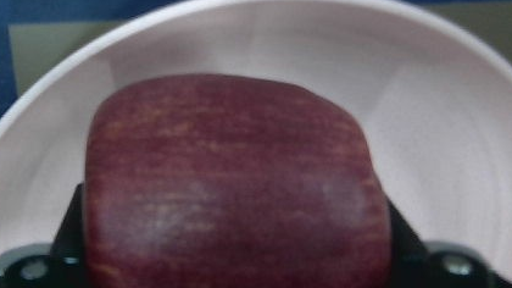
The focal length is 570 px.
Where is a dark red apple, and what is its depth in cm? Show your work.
Location: (238, 231)
Endpoints: (85, 220), (388, 220)
Span in pixels = 388 − 85 = 303 px
Actual span ≈ 6.3 cm
Distance = focal length × actual span / span in pixels = 570 × 6.3 / 303 = 11.9 cm
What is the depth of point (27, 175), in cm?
16.7
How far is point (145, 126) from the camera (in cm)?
12.4
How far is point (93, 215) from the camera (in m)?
0.117
